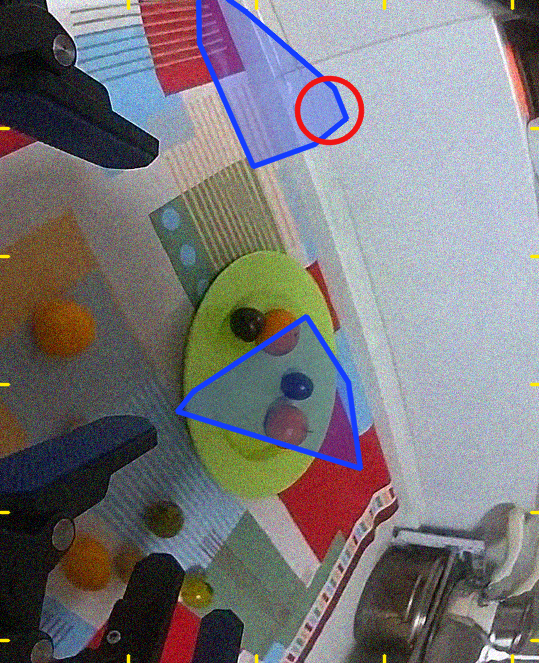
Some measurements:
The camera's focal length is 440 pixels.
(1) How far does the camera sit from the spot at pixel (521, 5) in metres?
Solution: Depth: 0.217 m.
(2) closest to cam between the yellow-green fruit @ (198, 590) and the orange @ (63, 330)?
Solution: That's the orange.
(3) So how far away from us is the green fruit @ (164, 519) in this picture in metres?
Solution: I'd say 0.284 m.
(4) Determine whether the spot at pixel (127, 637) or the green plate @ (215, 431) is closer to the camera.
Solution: Closer: the spot at pixel (127, 637)
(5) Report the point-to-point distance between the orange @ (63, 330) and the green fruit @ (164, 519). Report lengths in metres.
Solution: Close to 0.150 m.
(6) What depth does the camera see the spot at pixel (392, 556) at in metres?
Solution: The spot at pixel (392, 556) sits about 0.667 m away.
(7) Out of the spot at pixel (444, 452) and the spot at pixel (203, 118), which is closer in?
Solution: Going with the spot at pixel (203, 118).
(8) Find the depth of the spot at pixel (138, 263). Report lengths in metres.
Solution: Roughly 0.295 m.
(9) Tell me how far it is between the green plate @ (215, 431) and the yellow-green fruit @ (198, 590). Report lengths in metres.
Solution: Looks like 0.135 m.
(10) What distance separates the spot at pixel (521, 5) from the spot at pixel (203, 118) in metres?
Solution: Around 0.279 m, point to point.
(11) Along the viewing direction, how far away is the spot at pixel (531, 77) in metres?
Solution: Roughly 0.307 m.
